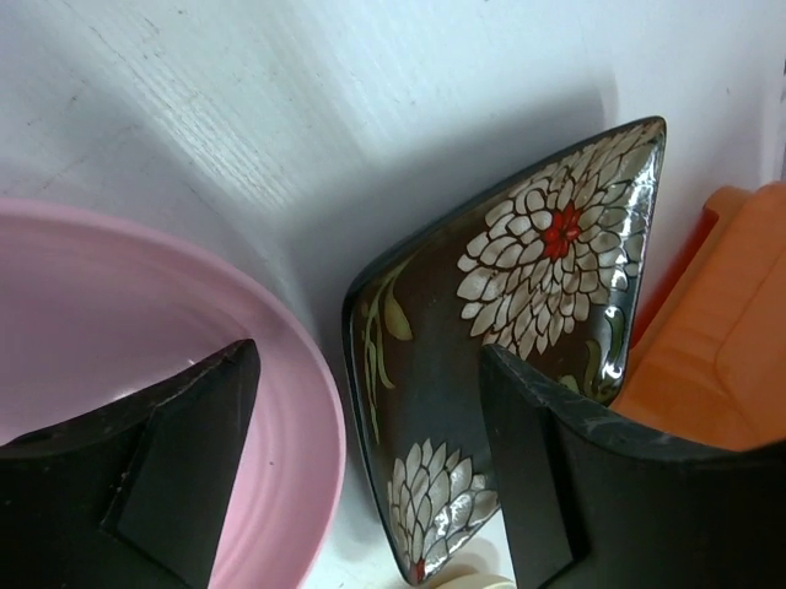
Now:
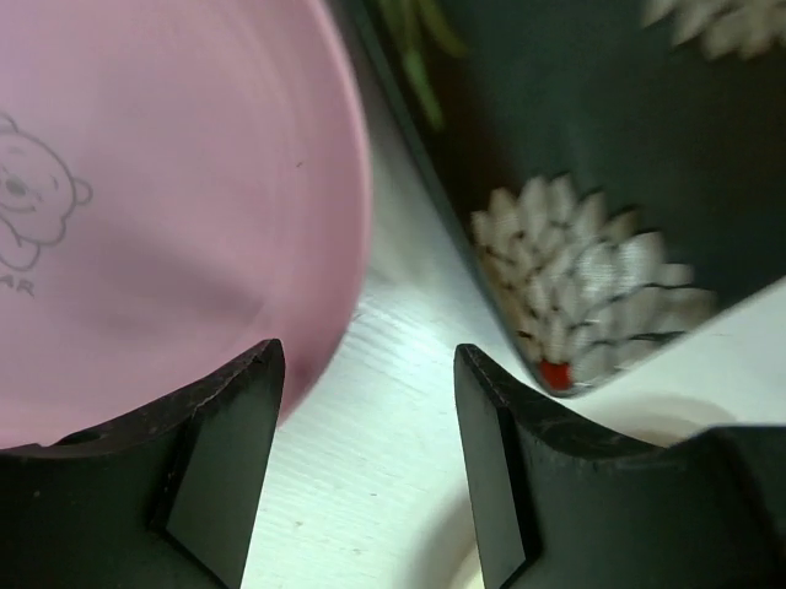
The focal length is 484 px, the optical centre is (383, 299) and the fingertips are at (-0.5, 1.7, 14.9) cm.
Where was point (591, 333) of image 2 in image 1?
[434, 533]
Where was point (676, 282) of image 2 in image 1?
[477, 487]
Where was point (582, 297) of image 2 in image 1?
[430, 509]
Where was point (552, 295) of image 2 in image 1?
[416, 514]
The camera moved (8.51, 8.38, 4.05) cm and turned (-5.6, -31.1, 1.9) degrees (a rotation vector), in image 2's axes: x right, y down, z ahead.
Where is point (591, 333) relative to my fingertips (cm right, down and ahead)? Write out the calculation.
Same point in image 1: (434, 533)
Lens distortion: small
With the camera's turn undone = (434, 533) rotated by (5.6, 31.1, -1.9) degrees = (748, 518)
Parallax in y = 518 - 333 = 185 px
Pixels from centre = 518 - 299 = 219 px
Depth = (focal length * move down - pixels from centre * move ahead) / parallax = (484 * 8.38 - 219 * 4.05) / 185 = (4055.92 - 886.95) / 185 = 3168.97 / 185 = 17.1 cm
Right of the camera = (x - centre x) * depth / focal length = (591 - 383) * 17.1 / 484 = 7.3 cm
Down from the camera = (y - centre y) * depth / focal length = (333 - 299) * 17.1 / 484 = 1.2 cm
From the fingertips = (right, down, depth) - fingertips = (7.3, 1.2, 17.1) - (-0.5, 1.7, 14.9) = (7.8, -0.5, 2.2) cm
Is that point where the fingertips would close? no
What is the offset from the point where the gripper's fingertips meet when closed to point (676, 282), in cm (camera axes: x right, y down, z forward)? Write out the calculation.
Same point in image 1: (477, 487)
Lens distortion: small
With the camera's turn undone = (477, 487) rotated by (5.6, 31.1, -1.9) degrees = (817, 474)
Parallax in y = 474 - 282 = 192 px
Pixels from centre = 474 - 299 = 175 px
Depth = (focal length * move down - pixels from centre * move ahead) / parallax = (484 * 8.38 - 175 * 4.05) / 192 = (4055.92 - 708.75) / 192 = 3347.17 / 192 = 17.4 cm
Right of the camera = (x - centre x) * depth / focal length = (676 - 383) * 17.4 / 484 = 10.5 cm
Down from the camera = (y - centre y) * depth / focal length = (282 - 299) * 17.4 / 484 = -0.6 cm
From the fingertips = (right, down, depth) - fingertips = (10.5, -0.6, 17.4) - (-0.5, 1.7, 14.9) = (11.0, -2.3, 2.5) cm
Is that point where the fingertips would close? no
